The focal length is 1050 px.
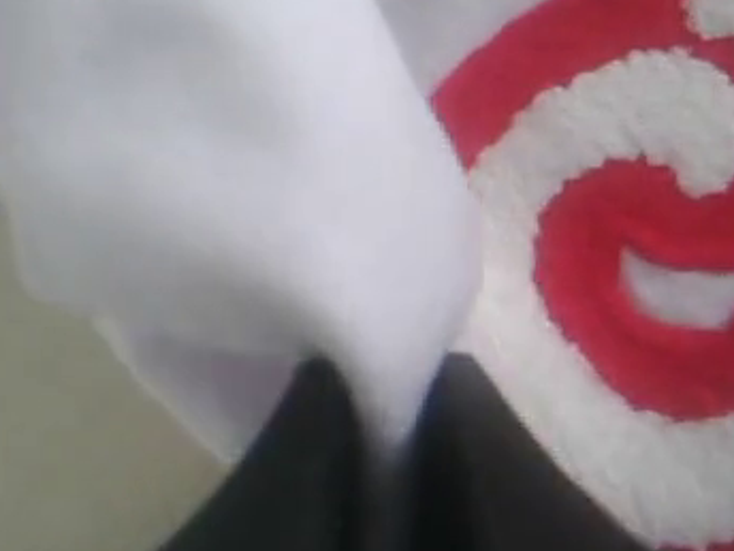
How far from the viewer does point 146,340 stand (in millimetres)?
158

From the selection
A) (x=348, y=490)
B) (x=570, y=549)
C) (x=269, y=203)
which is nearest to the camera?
(x=570, y=549)

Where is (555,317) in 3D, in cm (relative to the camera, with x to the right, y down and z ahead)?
(2.6, 0.6, 14.4)

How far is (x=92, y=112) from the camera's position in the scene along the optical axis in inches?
6.06

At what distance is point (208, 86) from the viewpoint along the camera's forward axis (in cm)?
14.7

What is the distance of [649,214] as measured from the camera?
14.3 centimetres

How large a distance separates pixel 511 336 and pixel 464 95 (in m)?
0.034

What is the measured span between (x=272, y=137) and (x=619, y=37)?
5.0cm

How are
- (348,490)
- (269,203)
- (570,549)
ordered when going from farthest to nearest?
1. (269,203)
2. (348,490)
3. (570,549)

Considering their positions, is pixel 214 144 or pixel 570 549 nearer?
pixel 570 549

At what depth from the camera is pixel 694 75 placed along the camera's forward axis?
0.141m

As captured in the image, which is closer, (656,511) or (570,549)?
(570,549)

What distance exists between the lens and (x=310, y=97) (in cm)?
14.4

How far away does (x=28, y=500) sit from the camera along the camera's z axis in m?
0.168

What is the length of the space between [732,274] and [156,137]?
0.268ft

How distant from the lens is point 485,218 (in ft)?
0.480

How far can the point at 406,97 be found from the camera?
0.485 feet

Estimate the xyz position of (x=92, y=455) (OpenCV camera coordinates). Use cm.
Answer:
(-4.2, 2.8, 16.4)

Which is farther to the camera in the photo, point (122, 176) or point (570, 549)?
point (122, 176)

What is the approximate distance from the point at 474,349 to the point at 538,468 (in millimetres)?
48

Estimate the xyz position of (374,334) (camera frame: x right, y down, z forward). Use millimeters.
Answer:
(1, 7, 128)

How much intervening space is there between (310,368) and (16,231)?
67mm

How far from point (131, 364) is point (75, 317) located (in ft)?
0.038
